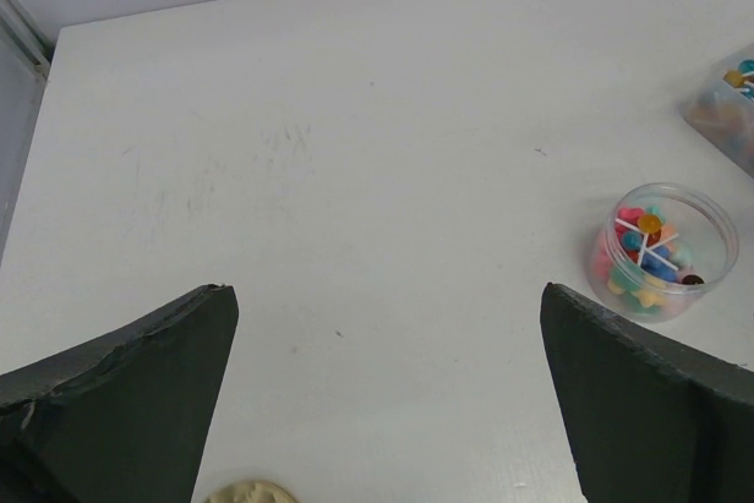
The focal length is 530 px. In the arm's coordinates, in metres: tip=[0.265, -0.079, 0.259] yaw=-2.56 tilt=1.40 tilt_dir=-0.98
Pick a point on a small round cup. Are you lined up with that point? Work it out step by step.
Small round cup: pixel (666, 218)
Where the gripper would land if it went straight down: (413, 437)
Offset right in the picture ≈ 0.186 m
Offset up in the picture ≈ 0.140 m
Picture right, in the arm's axes = (cos(yaw), sin(yaw)) = (cos(-2.56), sin(-2.56)) = (-0.836, -0.549)
Picture up, in the arm's axes = (-sin(yaw), cos(yaw)) = (0.549, -0.836)
Move = offset right × picture right + offset up × picture up = 0.186 × (-0.836, -0.549) + 0.140 × (0.549, -0.836) = (-0.079, -0.219) m
New position = tip + move = (0.265, -0.079) + (-0.079, -0.219) = (0.186, -0.298) m
Length of the move = √((-0.079)² + (-0.219)²) = 0.233 m
Lined up (within 0.02 m)? 0.233 ≥ 0.02, so no
